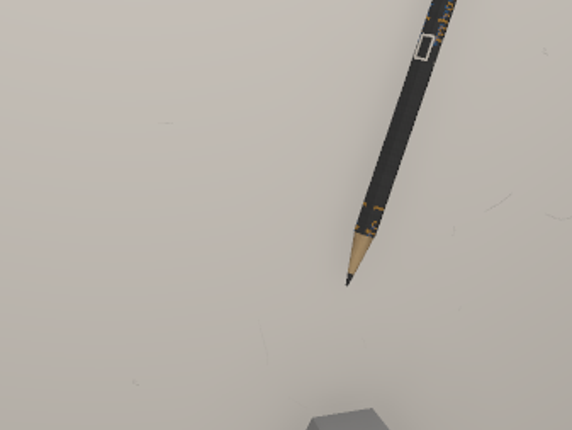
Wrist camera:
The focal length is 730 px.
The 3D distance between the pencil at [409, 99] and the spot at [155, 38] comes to 83 millimeters.
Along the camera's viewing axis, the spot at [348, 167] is 246 millimeters out.
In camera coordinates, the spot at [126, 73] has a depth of 224 millimeters.
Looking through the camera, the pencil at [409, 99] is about 239 millimeters away.
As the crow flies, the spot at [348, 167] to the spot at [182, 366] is 87 millimeters.
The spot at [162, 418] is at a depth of 247 millimeters.
